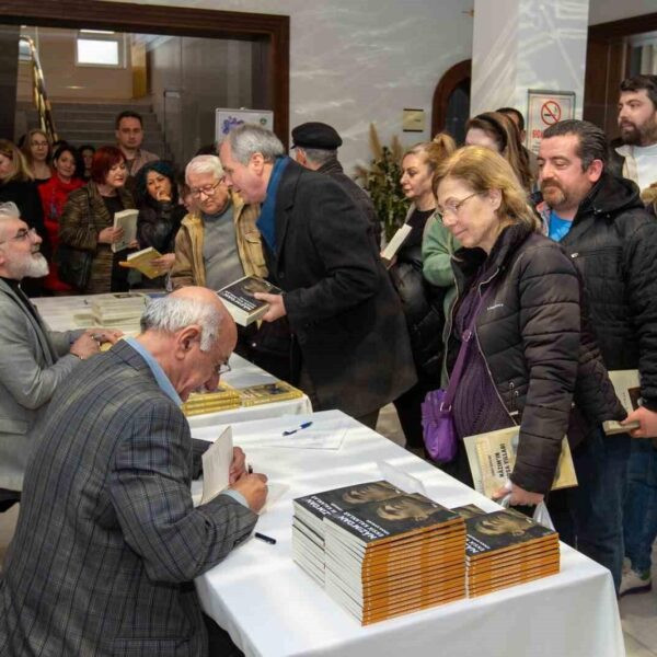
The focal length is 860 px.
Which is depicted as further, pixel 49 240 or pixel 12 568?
pixel 49 240

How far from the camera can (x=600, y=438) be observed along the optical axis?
2600 mm

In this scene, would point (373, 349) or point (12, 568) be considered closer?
point (12, 568)

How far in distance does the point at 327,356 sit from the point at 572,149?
3.84ft

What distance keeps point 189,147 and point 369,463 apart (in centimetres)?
876

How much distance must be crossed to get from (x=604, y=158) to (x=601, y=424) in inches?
33.7

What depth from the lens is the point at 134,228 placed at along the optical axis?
5012mm

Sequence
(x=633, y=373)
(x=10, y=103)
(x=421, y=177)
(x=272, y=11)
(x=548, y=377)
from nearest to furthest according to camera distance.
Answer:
(x=548, y=377) < (x=633, y=373) < (x=421, y=177) < (x=272, y=11) < (x=10, y=103)

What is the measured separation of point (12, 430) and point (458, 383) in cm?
152

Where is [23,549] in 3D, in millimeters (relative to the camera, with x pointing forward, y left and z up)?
(1730, 616, -446)

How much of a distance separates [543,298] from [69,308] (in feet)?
10.3

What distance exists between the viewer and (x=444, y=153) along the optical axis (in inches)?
157

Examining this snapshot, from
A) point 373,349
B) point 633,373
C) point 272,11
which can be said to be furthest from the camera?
point 272,11

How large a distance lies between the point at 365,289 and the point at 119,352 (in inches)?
55.7

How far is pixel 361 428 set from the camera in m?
2.66

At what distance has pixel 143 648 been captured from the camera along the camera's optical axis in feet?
5.39

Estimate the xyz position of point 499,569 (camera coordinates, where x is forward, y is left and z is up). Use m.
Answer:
(1.65, -0.33, -0.46)

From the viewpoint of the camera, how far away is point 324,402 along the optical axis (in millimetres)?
3262

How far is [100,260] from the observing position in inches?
213

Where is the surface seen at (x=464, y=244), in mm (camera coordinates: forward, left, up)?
(2365, -376, 231)

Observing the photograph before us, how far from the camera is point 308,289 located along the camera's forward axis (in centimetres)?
306

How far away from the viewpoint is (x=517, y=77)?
4.93 meters

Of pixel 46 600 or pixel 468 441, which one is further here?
pixel 468 441
